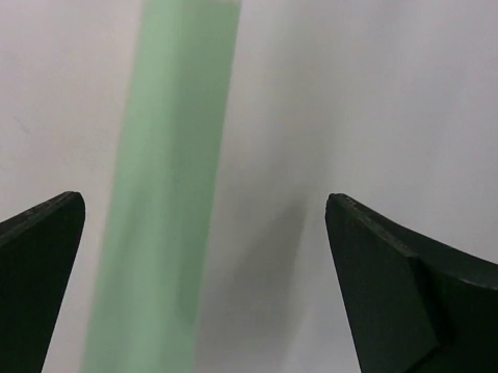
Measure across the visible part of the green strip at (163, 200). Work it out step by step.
Actual size ≈ 5.8 cm
Edges: (112, 193), (211, 207)
Apparent size = √((211 - 112)² + (207 - 193)²) = 100 px
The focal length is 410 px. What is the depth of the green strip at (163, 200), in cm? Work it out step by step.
Depth = focal length · actual size / apparent size = 410 · 5.8 / 100 = 23.8 cm
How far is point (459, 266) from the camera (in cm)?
8.1
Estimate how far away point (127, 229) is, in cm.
23.8
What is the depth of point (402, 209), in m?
0.240
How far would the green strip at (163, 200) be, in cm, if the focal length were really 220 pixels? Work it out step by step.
Depth = focal length · actual size / apparent size = 220 · 5.8 / 100 = 12.8 cm
